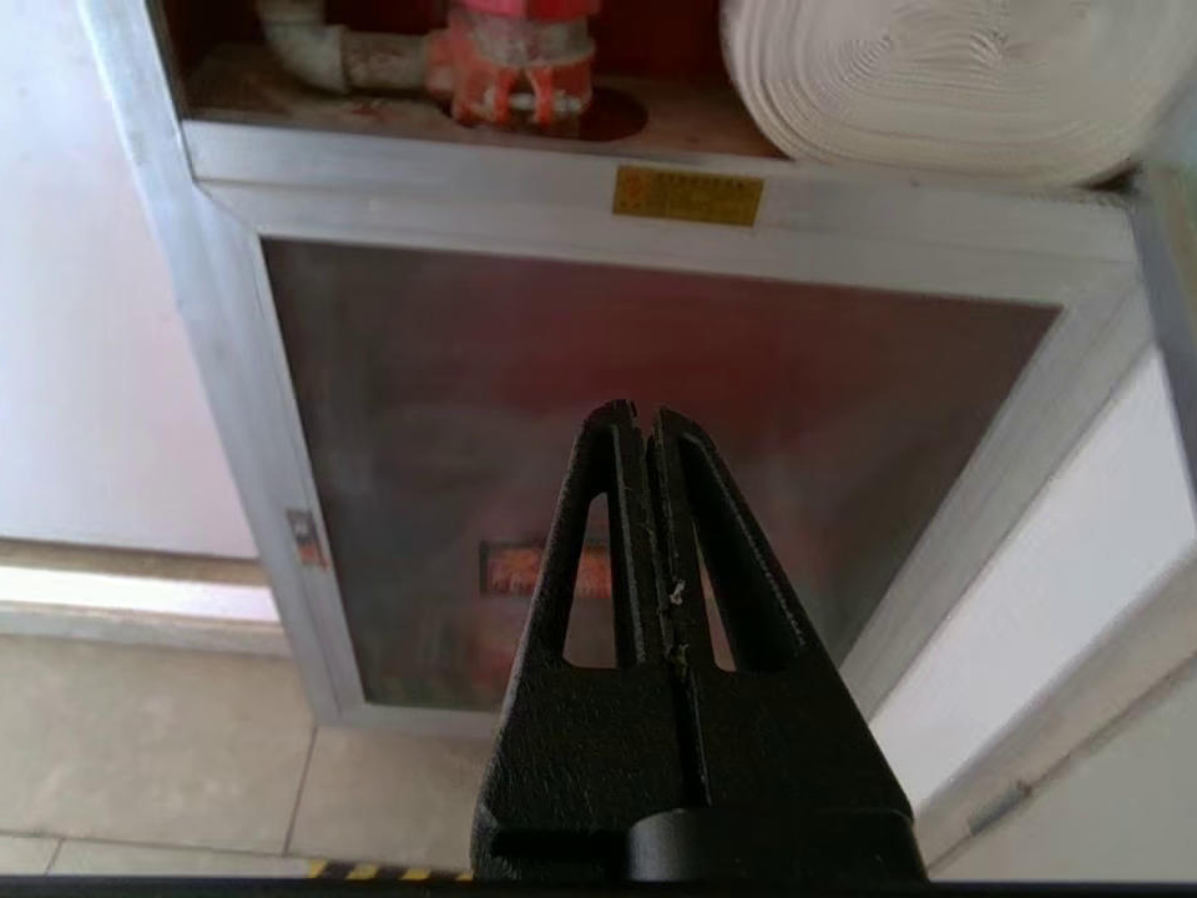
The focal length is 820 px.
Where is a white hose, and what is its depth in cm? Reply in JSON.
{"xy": [1016, 91], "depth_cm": 48.8}
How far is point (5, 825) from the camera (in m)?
1.090
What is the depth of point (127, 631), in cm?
125.8
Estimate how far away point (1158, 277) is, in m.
0.418
